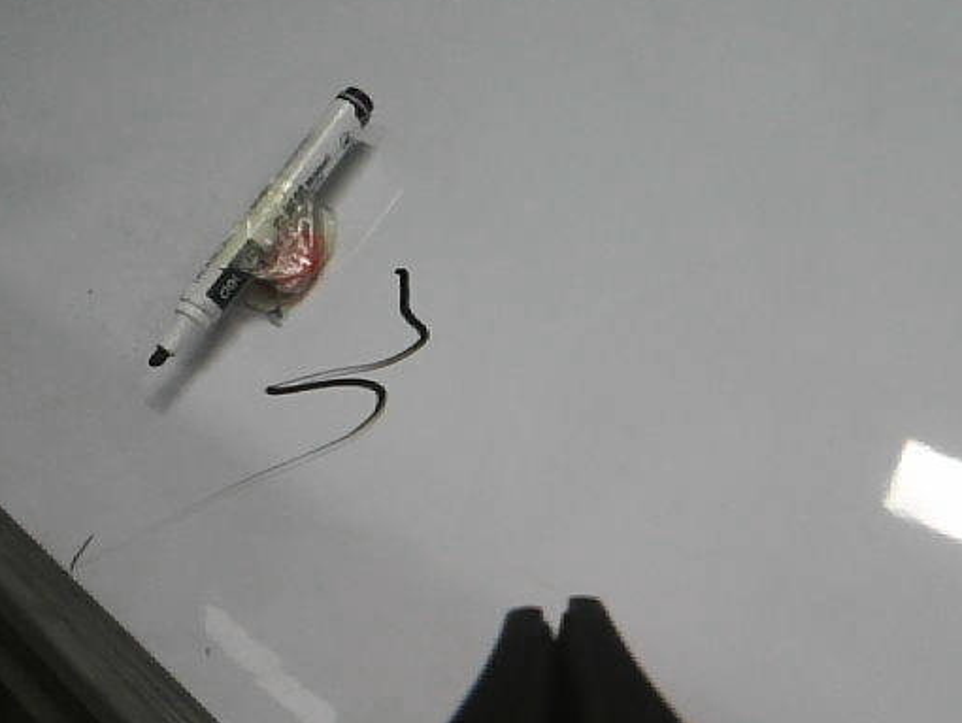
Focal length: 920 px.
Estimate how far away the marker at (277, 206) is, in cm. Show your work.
Actual size ≈ 13.6 cm
Edge pixels: (156, 365), (364, 94)
Apparent size = sqrt((364 - 156)^2 + (365 - 94)^2) = 342 px
Distance = focal length * actual size / apparent size = 920 * 13.6 / 342 = 36.6 cm
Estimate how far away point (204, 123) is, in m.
0.43
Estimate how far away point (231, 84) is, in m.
0.44
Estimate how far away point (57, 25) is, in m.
0.50
